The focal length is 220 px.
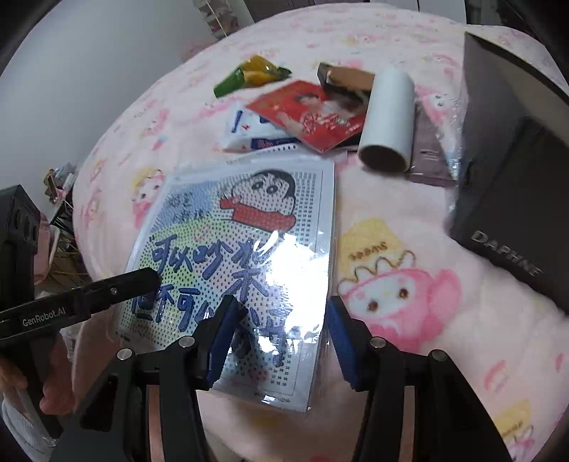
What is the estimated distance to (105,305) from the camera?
0.109 m

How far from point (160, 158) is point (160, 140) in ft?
0.194

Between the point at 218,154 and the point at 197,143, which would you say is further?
the point at 197,143

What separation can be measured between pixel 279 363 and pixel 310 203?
10.1cm

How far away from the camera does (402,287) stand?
0.115m

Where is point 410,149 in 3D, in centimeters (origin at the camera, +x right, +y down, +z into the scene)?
(9.9, -7.2, 13.6)

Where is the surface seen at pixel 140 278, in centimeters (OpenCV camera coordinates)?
(-10.1, 2.5, 13.3)

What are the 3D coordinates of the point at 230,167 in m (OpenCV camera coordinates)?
(-0.044, -0.066, 0.179)

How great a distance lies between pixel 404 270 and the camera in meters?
0.118

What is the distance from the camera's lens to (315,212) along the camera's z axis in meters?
0.140

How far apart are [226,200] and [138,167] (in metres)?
0.217

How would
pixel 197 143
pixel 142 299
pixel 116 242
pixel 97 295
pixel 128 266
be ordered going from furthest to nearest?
pixel 197 143, pixel 116 242, pixel 128 266, pixel 142 299, pixel 97 295

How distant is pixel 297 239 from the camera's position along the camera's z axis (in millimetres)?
136

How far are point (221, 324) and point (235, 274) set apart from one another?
0.051m

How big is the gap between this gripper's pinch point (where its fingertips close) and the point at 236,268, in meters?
0.038

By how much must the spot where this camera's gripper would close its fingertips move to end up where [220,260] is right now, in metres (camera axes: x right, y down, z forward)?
(-0.042, -0.025, 0.015)

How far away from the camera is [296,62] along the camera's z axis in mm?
294

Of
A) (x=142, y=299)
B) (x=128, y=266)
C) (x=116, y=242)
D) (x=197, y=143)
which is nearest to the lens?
(x=142, y=299)

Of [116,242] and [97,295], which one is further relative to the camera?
[116,242]

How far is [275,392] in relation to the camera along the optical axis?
0.101 meters

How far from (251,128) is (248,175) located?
8.2cm

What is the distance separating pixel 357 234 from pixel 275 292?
0.065 meters

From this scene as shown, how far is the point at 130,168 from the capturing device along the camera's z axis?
0.276m

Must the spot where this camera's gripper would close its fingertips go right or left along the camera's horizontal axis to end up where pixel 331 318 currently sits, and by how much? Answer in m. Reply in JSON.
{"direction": "right", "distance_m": 0.023}

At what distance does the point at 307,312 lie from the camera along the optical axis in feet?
0.383

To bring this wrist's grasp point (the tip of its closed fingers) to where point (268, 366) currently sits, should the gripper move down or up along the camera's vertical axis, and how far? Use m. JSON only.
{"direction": "down", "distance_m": 0.033}
